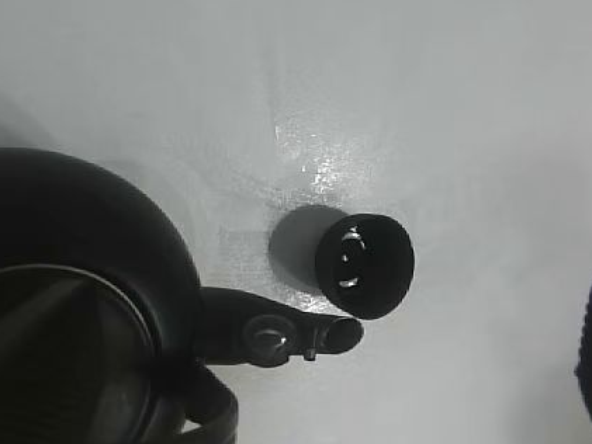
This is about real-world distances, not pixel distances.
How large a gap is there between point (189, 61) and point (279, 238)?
9.7 centimetres

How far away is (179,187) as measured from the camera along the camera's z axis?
32.1 centimetres

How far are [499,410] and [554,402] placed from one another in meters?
0.048

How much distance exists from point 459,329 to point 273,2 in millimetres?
216

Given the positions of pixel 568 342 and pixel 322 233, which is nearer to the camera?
pixel 322 233

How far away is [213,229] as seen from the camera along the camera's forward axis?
1.086 ft

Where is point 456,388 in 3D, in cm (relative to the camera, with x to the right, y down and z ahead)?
(9.4, 9.7, 41.5)

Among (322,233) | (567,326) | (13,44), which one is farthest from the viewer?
(567,326)

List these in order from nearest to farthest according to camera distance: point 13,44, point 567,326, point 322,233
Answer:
point 13,44 → point 322,233 → point 567,326

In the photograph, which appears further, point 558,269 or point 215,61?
point 558,269

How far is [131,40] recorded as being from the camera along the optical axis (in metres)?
0.303

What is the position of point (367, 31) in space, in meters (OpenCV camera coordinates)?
(0.038, -0.102, 0.362)

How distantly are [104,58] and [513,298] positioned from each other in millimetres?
279

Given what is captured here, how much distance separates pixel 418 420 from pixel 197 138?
20.5 cm

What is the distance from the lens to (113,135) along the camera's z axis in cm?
30.4

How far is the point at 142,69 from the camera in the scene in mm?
307

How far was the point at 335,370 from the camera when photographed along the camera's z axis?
1.221ft

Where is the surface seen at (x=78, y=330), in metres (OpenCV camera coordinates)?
(-0.034, 0.017, 0.114)

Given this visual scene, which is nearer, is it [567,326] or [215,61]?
[215,61]

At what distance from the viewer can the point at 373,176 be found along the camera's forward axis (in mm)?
372

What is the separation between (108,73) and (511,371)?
0.972 feet

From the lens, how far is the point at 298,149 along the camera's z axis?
1.145 feet

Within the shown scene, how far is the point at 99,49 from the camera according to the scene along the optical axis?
0.297 m
